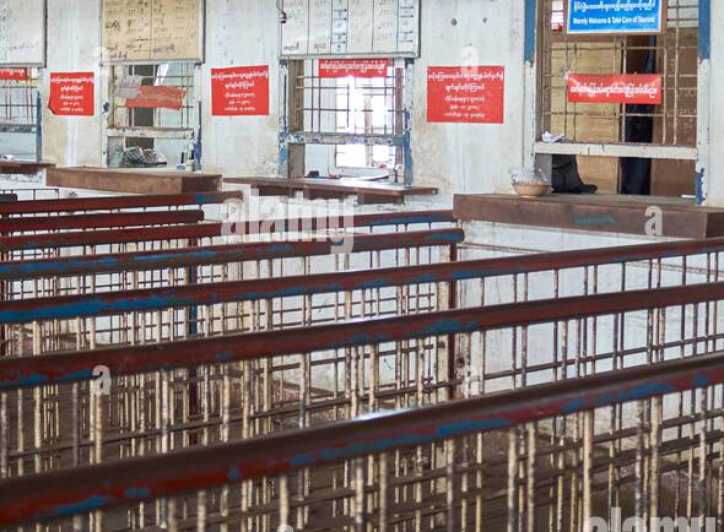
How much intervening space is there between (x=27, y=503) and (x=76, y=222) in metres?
5.11

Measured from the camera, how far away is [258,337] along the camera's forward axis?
3181 mm

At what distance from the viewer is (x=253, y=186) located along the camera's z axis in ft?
31.4

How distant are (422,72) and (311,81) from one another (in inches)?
43.4

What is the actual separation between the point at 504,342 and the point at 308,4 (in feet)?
9.04

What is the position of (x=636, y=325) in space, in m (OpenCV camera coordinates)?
(1.37, 0.30, 7.45)

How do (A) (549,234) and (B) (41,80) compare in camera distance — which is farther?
(B) (41,80)

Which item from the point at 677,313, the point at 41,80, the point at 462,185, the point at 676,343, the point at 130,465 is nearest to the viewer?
the point at 130,465

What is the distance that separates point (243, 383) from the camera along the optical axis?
152 inches

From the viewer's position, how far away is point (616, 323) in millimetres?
4824

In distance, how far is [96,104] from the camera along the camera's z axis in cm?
1113

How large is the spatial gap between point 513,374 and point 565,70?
3.82 m

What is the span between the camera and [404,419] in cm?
243

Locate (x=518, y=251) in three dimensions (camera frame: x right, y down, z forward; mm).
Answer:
(843, -76, 8035)

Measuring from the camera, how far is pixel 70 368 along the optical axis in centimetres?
298

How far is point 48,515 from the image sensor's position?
2020 millimetres

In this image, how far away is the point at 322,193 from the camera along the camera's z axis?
359 inches

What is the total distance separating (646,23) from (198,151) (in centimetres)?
373

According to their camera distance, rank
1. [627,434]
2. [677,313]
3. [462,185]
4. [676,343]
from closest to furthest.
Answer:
[627,434]
[676,343]
[677,313]
[462,185]

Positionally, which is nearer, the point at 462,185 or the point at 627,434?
the point at 627,434

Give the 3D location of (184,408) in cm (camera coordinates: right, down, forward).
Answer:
(-82, 66, 679)

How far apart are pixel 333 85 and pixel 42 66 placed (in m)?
3.22

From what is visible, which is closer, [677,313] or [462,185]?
[677,313]
